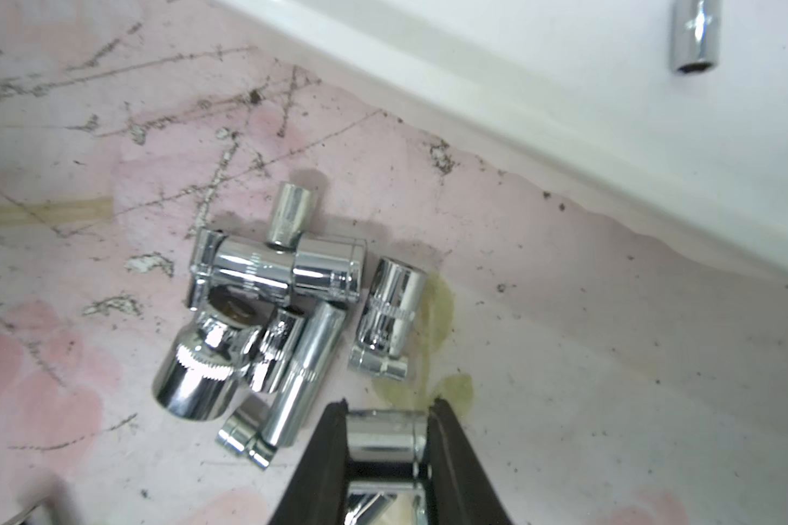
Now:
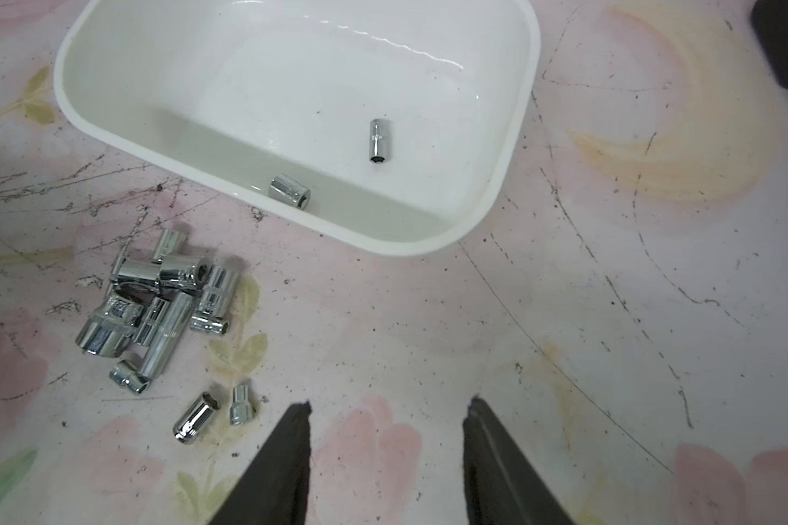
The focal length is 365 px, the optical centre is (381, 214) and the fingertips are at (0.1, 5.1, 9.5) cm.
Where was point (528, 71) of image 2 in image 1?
out of view
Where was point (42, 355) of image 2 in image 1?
[90, 384]
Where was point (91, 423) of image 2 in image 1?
[189, 496]
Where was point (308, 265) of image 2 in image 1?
[540, 261]
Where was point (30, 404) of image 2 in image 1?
[84, 459]
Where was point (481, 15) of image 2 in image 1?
out of view
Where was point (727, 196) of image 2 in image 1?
out of view
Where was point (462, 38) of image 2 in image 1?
out of view
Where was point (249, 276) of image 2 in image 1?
[435, 275]
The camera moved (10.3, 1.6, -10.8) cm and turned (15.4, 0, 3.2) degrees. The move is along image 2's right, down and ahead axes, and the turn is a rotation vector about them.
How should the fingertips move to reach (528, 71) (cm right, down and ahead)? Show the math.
In image 1: out of view, so can't triangulate
Depth by eye ≈ 18.3 cm
Right of the camera ≈ 7.4 cm
Down from the camera ≈ -6.7 cm
Offset = (right, down, depth) − fingertips = (7.4, -6.7, 18.3) − (0.1, 5.1, 9.5) = (7.3, -11.8, 8.8) cm
Between the fingers? no
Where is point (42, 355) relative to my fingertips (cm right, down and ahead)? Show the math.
In image 1: (90, 384)
Lens distortion: small
With the camera's turn undone = (90, 384) rotated by (-15.4, 0, -3.2) degrees = (47, 545)
Disparity in y = 545 − 355 = 190 px
Pixels from centre = 545 − 214 = 331 px
Depth = (focal length × move down − pixels from centre × move ahead) / disparity = (365 × 1.6 − 331 × (-10.8)) / 190 = (584 − (-3574.8)) / 190 = 4158.8 / 190 = 21.9 cm
Right of the camera ≈ -20.4 cm
Down from the camera ≈ 7.9 cm
Offset = (right, down, depth) − fingertips = (-20.4, 7.9, 21.9) − (0.1, 5.1, 9.5) = (-20.5, 2.8, 12.4) cm
Between the fingers? no
